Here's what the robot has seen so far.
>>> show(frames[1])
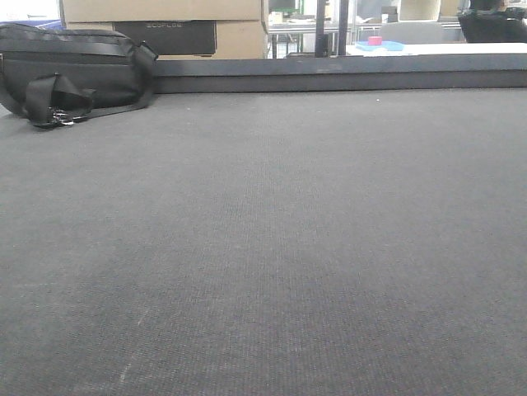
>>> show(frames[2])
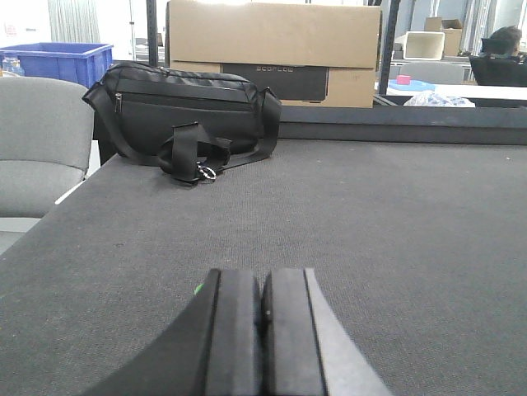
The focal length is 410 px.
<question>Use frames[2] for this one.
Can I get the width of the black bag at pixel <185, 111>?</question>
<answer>Maybe 13.0 inches.</answer>
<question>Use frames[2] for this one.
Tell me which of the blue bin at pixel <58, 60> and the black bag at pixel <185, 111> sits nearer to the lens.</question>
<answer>That would be the black bag.</answer>
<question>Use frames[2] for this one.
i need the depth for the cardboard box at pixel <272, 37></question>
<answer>Roughly 33.9 inches from the viewpoint.</answer>
